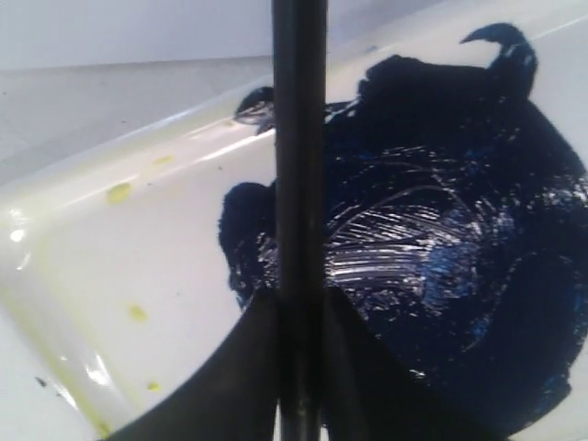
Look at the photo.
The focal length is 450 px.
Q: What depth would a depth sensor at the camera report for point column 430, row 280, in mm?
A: I'd estimate 157 mm.
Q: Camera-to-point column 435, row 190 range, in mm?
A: 146 mm, roughly.
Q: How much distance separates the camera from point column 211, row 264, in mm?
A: 157 mm from the camera.
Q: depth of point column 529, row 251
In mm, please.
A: Its depth is about 153 mm.
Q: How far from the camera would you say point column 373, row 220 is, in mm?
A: Its depth is about 150 mm.
